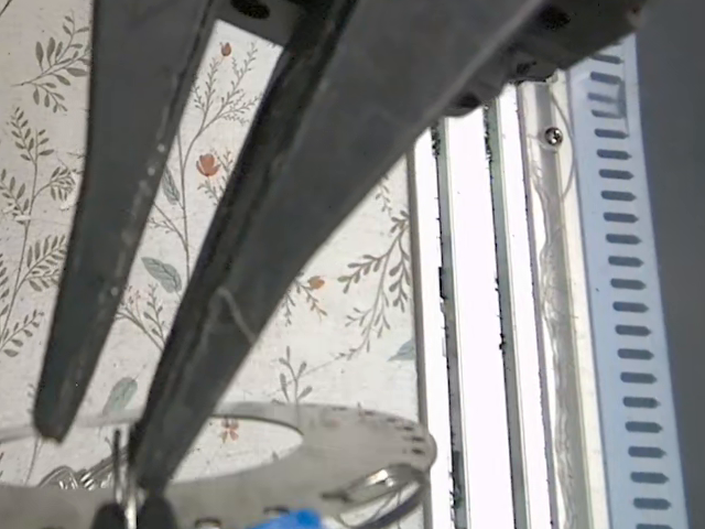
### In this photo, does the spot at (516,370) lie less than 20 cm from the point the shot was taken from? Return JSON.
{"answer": false}

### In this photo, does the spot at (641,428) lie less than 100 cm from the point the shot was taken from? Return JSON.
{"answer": true}

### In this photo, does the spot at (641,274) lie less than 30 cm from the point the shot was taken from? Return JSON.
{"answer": false}

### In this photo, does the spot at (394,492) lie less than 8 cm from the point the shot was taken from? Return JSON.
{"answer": false}

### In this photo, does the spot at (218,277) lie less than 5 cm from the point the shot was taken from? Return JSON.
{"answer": false}

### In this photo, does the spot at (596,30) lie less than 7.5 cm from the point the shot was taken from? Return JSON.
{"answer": false}

